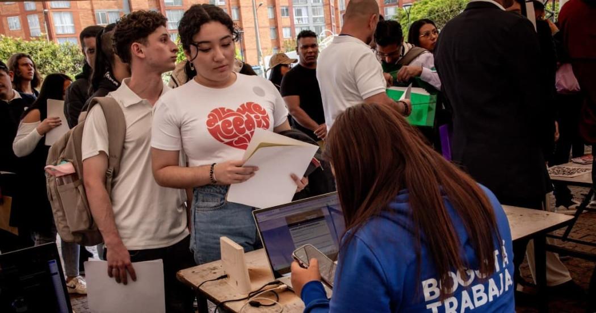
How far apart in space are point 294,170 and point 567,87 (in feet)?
10.9

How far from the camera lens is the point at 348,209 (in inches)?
44.4

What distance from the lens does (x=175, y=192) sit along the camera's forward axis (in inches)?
81.0

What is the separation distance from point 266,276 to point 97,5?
21.6 meters

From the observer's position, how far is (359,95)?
273 centimetres

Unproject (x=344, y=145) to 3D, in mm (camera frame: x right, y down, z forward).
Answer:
(105, -26, 1075)

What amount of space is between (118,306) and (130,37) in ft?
3.54

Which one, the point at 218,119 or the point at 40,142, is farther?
the point at 40,142

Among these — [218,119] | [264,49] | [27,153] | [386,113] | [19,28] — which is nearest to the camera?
[386,113]

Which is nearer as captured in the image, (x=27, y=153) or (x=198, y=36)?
(x=198, y=36)

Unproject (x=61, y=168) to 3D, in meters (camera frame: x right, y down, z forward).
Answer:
(-0.95, 0.05, 1.92)

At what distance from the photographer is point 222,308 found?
1572mm

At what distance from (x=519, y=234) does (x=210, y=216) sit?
119cm

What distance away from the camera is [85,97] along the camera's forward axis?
9.97ft

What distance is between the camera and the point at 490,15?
2.10 meters

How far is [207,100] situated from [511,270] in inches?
46.6

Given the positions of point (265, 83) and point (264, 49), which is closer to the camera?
point (265, 83)

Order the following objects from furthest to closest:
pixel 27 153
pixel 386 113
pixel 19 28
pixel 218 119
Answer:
pixel 19 28 > pixel 27 153 > pixel 218 119 > pixel 386 113

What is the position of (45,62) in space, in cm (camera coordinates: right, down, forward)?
(-994, -369, 1883)

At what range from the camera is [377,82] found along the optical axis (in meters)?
2.62

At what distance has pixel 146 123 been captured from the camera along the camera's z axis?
1998mm

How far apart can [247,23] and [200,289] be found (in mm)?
26947

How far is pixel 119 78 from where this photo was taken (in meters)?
2.30
